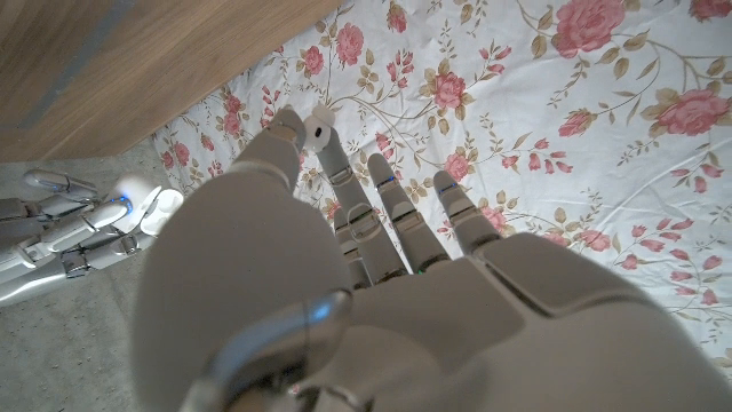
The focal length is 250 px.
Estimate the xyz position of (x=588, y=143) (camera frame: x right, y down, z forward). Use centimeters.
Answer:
(35.9, -9.8, 40.0)

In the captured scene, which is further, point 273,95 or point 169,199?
point 273,95

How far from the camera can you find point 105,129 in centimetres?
62.4

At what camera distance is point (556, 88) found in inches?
15.66

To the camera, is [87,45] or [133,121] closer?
[87,45]

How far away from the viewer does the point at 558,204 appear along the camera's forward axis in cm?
43.9

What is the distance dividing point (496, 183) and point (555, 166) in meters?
0.089

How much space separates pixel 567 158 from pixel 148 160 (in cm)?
111.4

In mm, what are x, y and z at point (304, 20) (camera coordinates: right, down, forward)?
(-105, -336, 487)

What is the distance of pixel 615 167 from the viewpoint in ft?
1.296

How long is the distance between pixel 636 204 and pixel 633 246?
66 mm

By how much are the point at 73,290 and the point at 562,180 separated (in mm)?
1121

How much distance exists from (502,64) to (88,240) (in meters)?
0.594

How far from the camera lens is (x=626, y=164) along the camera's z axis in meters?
0.390

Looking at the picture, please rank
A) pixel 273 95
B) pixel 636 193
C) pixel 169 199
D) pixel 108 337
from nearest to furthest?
pixel 169 199
pixel 636 193
pixel 273 95
pixel 108 337

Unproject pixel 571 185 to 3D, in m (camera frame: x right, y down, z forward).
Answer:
(0.353, -0.039, 0.425)

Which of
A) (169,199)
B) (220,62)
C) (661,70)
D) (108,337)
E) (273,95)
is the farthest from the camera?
(108,337)

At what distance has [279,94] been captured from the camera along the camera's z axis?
1.948 ft

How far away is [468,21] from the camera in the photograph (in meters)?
0.418

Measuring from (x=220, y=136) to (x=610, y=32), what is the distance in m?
0.818

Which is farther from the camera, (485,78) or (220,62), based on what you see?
(220,62)

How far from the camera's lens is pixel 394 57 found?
18.72 inches

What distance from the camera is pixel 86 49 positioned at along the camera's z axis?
14.81 inches
